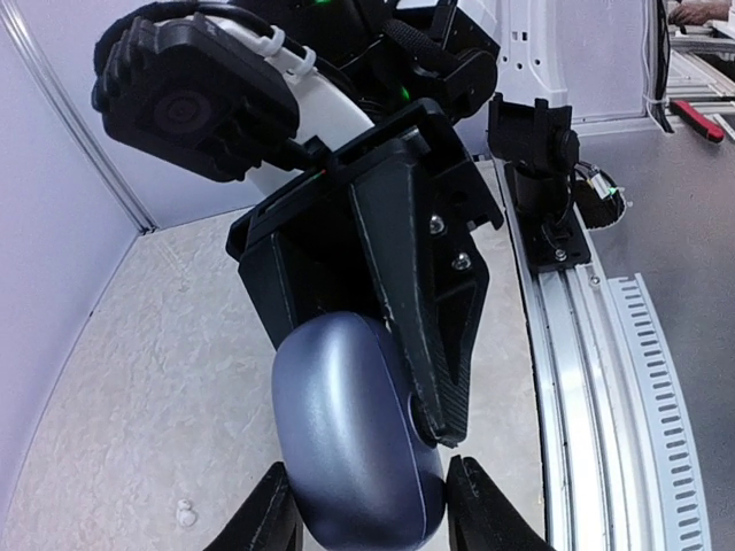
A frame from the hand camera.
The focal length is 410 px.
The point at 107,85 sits 0.075 meters from the camera.
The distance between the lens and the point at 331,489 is 0.079 meters.
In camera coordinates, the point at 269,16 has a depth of 0.156 meters.
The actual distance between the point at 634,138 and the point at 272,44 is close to 0.593 meters.
